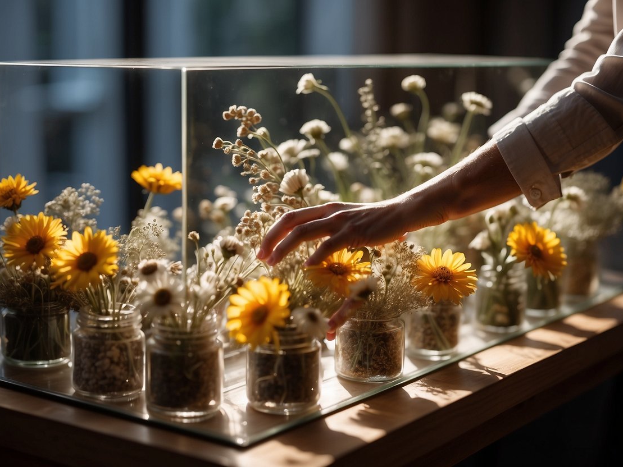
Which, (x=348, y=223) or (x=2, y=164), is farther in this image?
(x=2, y=164)

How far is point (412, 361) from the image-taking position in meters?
1.18

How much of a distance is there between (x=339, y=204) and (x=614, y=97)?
375 millimetres

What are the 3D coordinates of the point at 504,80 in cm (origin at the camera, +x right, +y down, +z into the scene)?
(39, -31, 158)

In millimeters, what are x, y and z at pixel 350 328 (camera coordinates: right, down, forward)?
(52, 126, 1039)

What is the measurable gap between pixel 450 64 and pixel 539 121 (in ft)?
1.46

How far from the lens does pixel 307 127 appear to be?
1.20 m

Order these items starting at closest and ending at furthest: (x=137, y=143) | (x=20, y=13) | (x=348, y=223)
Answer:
(x=348, y=223)
(x=137, y=143)
(x=20, y=13)

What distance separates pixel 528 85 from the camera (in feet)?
5.45

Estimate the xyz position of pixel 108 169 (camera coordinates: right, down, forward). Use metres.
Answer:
(-0.36, -0.11, 1.39)

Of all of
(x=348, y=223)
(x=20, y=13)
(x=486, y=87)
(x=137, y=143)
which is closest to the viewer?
(x=348, y=223)

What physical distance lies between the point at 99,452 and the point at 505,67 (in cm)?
109

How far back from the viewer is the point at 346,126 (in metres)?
1.31

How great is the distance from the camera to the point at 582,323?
1.44 metres

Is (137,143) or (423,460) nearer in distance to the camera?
(423,460)

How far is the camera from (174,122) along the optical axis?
1.04 m

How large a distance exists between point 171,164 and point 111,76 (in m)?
0.14

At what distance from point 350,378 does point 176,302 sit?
0.31 meters

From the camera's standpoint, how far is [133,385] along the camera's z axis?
38.2 inches

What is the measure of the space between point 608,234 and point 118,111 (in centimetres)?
102

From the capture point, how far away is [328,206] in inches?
39.5

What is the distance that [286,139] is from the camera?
1178mm
